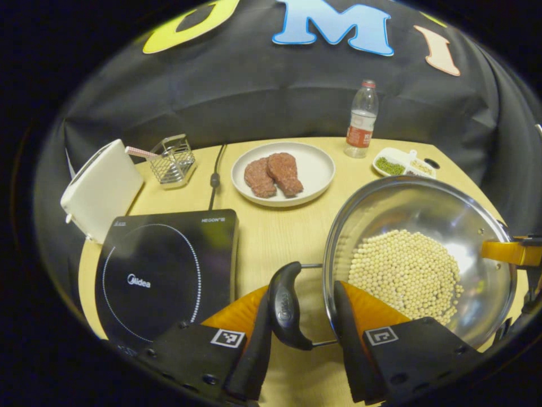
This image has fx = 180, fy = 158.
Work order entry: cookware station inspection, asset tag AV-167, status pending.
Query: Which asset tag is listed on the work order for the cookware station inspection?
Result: AV-167
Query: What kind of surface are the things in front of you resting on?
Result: They are on a light wood-coloured table.
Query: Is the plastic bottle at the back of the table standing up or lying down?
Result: The bottle is standing upright.
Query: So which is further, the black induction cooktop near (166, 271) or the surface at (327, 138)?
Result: the surface at (327, 138)
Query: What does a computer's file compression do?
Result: It encodes a file's data so that it takes up less storage space.
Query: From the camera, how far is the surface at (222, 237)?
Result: about 23.4 centimetres
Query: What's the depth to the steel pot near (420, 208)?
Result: about 19.3 centimetres
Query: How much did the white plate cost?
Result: I can't tell what the plate cost from the photo.
